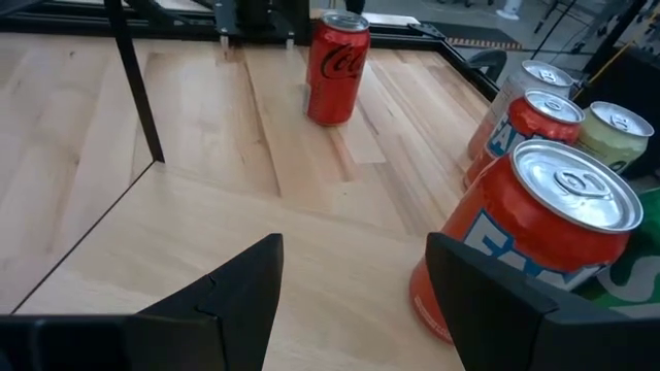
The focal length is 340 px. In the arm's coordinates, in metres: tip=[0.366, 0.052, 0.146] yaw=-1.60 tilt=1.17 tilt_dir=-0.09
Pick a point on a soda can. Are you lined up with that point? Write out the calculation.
Soda can: pixel (526, 242)
Spot straight below the gripper: (315, 366)
Error right in the image ≈ 0.074 m
Error up in the image ≈ 0.018 m
Image right, in the arm's axes = (cos(yaw), sin(yaw)) = (cos(-1.60), sin(-1.60)) = (-0.029, -1.000)
Image up, in the arm's axes = (-sin(yaw), cos(yaw)) = (1.000, -0.029)
Move = error right * image right + error up * image up = 0.074 * (-0.029, -1.000) + 0.018 * (1.000, -0.029) = (0.016, -0.075) m
New position = tip + move = (0.366, 0.052) + (0.016, -0.075) = (0.382, -0.023) m
Length of the move = sqrt(0.016^2 + (-0.075)^2) = 0.077 m
Lined up (within 0.02 m)? 0.077 >= 0.02, so no
